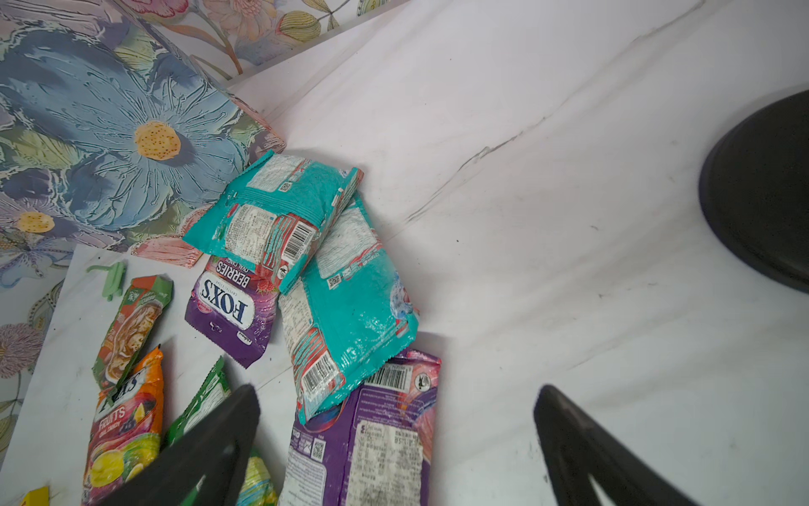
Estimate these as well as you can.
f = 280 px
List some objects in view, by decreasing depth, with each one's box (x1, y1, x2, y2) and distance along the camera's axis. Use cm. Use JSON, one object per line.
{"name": "green plastic clip", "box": [86, 261, 126, 301], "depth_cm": 46.4}
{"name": "green and brown snack packet", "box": [92, 275, 173, 396], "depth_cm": 40.1}
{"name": "orange candy bag", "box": [81, 347, 163, 506], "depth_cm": 31.8}
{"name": "purple candy bag", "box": [185, 256, 278, 368], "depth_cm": 29.8}
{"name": "teal candy bag", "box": [183, 151, 363, 293], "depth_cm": 26.7}
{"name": "green candy bag", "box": [165, 357, 278, 506], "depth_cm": 23.7}
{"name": "teal candy bag", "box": [279, 194, 418, 424], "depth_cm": 21.6}
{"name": "purple candy bag", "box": [279, 349, 441, 506], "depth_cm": 19.3}

